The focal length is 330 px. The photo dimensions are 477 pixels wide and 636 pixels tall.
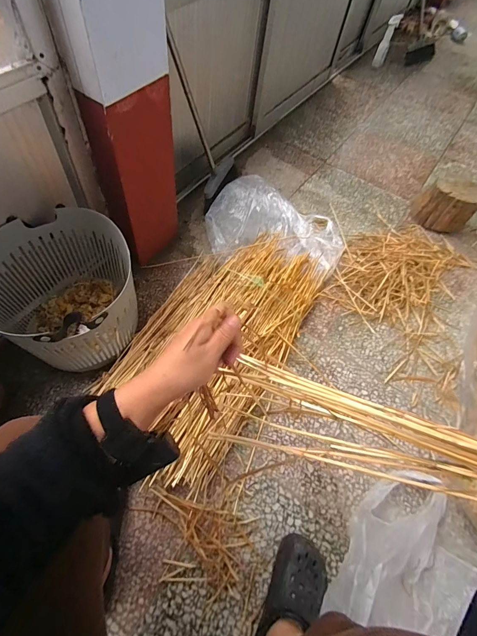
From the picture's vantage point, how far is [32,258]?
82.4cm

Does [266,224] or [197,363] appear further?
[266,224]

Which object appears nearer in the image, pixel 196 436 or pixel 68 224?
pixel 196 436

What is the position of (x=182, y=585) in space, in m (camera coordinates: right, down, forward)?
(-0.121, 0.551, 0.689)

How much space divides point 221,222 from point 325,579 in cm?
101.2

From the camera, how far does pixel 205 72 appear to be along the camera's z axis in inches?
42.01

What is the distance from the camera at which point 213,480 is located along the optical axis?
77.6 centimetres

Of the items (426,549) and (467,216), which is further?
(467,216)

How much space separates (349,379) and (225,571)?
1.837 feet

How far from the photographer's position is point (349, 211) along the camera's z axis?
53.03 inches

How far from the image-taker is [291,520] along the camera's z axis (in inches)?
30.49

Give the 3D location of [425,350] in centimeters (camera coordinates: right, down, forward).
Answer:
(56.2, 9.8, 104.8)

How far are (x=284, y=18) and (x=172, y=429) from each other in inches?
59.98

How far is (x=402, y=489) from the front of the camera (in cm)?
85.1

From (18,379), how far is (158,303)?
17.23 inches

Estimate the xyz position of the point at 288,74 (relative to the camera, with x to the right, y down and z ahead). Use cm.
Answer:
(22.7, -113.5, 149.4)

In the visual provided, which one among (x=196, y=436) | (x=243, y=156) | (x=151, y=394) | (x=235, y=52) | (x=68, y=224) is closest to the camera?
(x=151, y=394)

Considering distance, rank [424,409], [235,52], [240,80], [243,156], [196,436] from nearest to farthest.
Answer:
[196,436]
[424,409]
[235,52]
[240,80]
[243,156]

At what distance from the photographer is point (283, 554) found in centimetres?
71.1

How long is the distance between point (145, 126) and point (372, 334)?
0.875 m

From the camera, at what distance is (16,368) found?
846 millimetres

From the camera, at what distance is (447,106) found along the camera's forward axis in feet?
6.235

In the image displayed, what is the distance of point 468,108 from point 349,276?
5.165 feet
